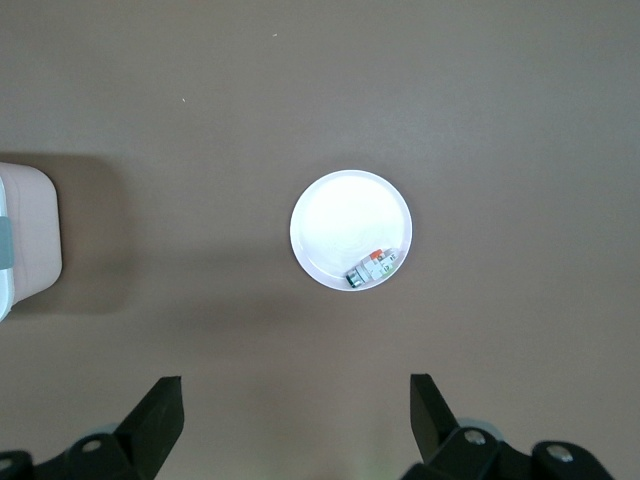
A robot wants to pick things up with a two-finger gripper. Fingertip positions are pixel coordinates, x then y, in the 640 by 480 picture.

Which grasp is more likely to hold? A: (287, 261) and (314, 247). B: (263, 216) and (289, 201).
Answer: A

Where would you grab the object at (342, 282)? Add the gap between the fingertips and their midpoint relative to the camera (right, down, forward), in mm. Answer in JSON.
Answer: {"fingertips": [[288, 250], [307, 243]], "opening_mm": 33, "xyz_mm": [-38, 9, 603]}

